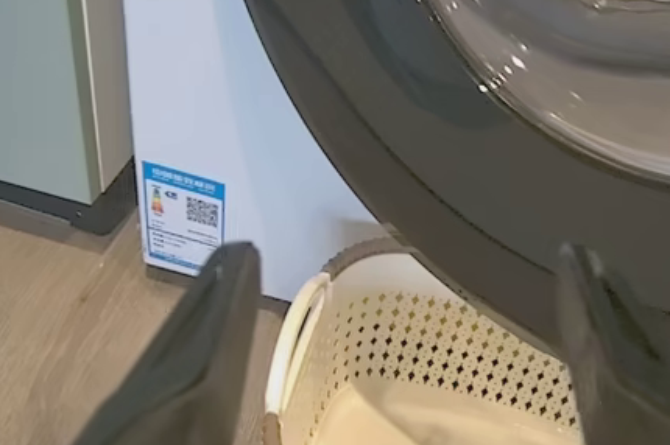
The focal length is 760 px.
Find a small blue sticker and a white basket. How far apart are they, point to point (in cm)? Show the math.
Small blue sticker: pixel (176, 196), depth ≈ 60.7 cm
White basket: pixel (412, 395), depth ≈ 62.6 cm
Offset across the image ≈ 24.9 cm
Depth offset = 62.6 - 60.7 = 1.9 cm
Total distance = √(offset across the image² + depth offset²) = √(24.9² + 1.9²) = 25.0 cm
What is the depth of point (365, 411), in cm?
61.6
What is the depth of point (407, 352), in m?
0.618
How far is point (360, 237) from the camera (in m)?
0.587
